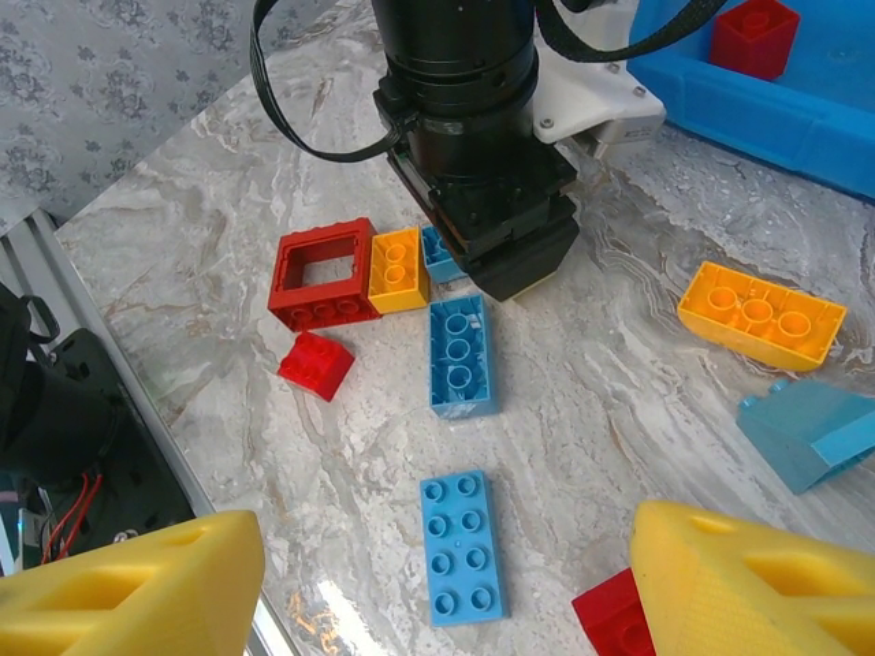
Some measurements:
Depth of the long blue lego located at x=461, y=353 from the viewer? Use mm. 293
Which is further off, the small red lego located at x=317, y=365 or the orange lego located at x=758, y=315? small red lego
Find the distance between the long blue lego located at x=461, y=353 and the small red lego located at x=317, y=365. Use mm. 85
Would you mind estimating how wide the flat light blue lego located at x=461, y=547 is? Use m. 0.033
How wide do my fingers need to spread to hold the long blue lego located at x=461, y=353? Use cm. 3.5
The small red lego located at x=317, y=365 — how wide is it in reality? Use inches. 1.4
